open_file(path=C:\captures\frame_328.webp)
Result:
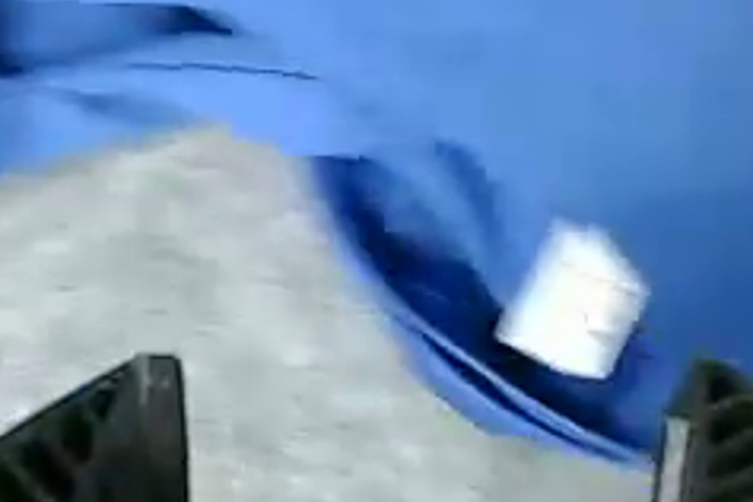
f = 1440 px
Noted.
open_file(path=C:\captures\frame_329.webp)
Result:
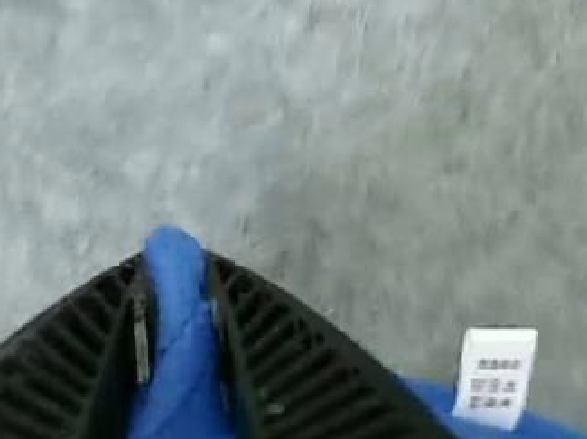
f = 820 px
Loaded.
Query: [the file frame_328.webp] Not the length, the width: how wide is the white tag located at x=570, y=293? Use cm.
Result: 2.1
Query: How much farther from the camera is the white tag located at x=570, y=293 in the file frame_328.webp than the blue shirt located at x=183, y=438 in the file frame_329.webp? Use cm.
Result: 14.0
